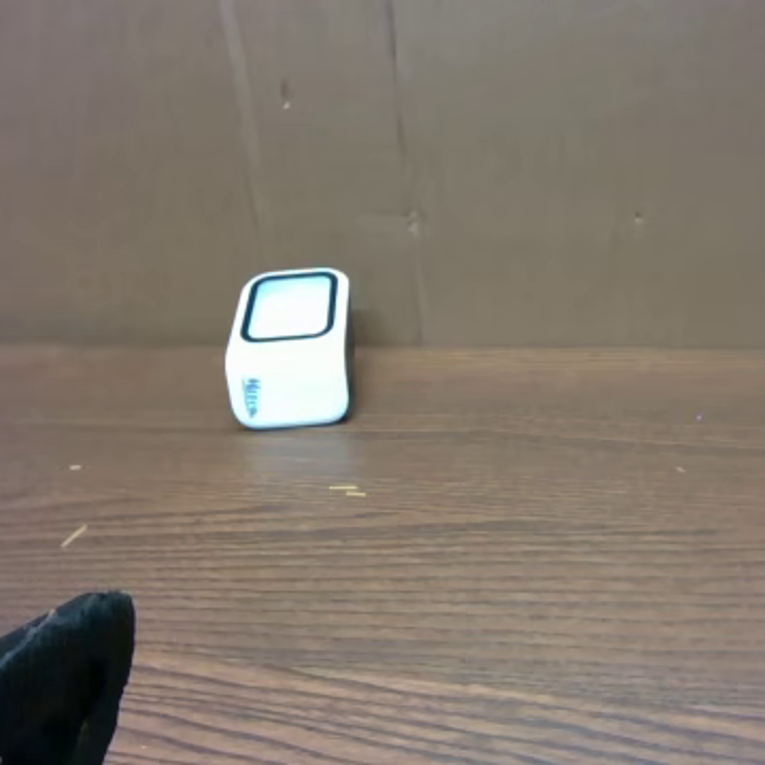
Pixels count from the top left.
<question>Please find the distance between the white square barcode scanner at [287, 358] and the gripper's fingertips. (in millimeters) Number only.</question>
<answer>441</answer>
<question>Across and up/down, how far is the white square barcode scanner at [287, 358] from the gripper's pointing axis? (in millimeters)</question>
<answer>left 130, down 128</answer>
